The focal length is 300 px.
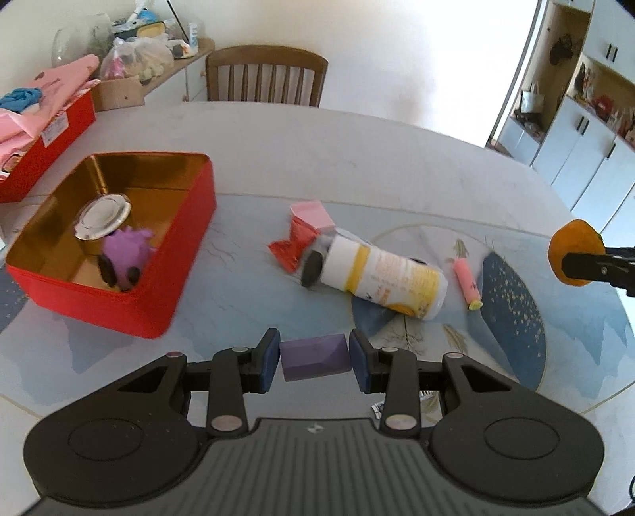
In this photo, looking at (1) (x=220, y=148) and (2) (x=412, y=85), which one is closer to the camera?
(1) (x=220, y=148)

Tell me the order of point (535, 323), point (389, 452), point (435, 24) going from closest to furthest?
point (389, 452) → point (535, 323) → point (435, 24)

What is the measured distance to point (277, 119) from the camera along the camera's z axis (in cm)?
48.7

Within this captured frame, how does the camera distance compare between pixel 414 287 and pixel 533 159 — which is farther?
pixel 533 159

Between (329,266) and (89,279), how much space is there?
239mm

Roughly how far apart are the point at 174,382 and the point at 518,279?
38.6 centimetres

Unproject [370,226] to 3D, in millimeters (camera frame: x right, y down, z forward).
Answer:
(65, -44, 334)

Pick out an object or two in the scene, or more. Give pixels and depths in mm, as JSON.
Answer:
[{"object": "bench", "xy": [356, 159], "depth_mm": 426}, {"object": "red wrapper", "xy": [292, 247], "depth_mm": 278}, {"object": "purple block", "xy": [316, 357], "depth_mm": 140}, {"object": "pink box", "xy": [311, 209], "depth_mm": 332}, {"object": "purple plush toy", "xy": [125, 257], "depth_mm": 205}, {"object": "round metal lid", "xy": [102, 216], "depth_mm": 253}]

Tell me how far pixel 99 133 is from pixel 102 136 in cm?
2.7

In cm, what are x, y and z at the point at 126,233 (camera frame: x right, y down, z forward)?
(-15.8, -2.6, 21.4)

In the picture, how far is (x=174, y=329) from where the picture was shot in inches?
8.86

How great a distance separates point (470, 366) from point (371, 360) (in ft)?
0.12

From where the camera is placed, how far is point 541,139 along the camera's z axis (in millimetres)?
1893

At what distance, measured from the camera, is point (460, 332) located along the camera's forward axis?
10.16 inches

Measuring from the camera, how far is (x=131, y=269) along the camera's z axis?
0.678 feet

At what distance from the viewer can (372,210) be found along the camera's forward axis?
0.35 metres

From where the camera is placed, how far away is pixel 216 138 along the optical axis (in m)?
0.42

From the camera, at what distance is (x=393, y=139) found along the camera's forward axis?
0.49m
